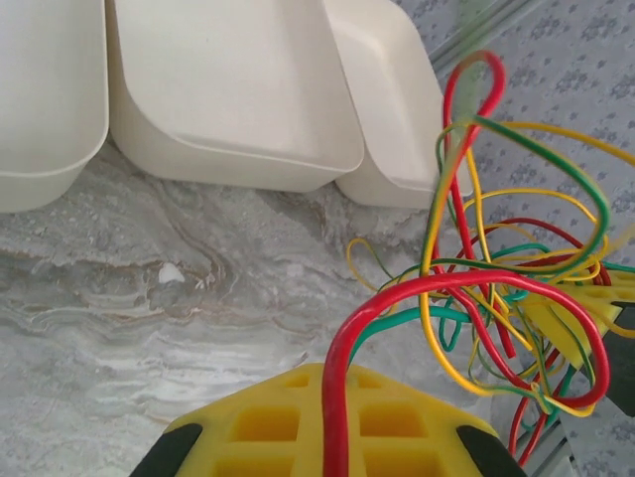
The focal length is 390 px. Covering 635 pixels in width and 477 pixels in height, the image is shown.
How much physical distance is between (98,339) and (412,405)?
272mm

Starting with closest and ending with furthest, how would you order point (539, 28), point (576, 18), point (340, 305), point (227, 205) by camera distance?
point (227, 205) < point (340, 305) < point (576, 18) < point (539, 28)

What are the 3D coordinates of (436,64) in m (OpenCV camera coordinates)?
(0.246, -0.379, 0.839)

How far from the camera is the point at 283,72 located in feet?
1.674

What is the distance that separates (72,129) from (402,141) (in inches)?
19.58

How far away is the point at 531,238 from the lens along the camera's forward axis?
0.685m

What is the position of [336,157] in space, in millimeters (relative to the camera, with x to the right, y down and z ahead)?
(17, -95, 456)

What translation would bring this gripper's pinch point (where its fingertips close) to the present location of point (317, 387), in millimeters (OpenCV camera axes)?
(-2, -6, -16)

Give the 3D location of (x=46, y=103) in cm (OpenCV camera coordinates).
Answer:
(-21.4, -10.5, 29.9)

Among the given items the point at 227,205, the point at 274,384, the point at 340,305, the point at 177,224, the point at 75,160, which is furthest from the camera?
the point at 340,305

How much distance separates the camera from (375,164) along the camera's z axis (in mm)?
445

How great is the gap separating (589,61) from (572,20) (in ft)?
0.270

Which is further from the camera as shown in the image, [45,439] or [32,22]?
[32,22]

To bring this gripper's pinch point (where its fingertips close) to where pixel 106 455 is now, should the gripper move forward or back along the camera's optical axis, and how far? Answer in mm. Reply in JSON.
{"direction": "forward", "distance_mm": 161}

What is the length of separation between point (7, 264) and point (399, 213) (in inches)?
18.34

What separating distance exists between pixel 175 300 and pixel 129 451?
11.1 centimetres

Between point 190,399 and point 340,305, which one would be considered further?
point 340,305

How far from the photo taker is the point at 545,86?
70.3 cm

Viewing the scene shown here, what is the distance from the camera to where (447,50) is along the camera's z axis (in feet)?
2.665

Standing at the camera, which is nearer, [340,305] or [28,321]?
[28,321]

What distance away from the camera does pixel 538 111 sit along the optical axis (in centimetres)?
71.2

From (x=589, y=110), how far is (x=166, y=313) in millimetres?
728

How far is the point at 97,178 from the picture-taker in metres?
0.313

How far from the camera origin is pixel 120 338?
0.284 metres

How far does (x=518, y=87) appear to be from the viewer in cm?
73.6

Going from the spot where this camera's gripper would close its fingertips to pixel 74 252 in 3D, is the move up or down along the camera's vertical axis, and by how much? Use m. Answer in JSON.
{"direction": "up", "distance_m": 0.025}

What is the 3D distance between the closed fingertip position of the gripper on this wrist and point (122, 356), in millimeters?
242
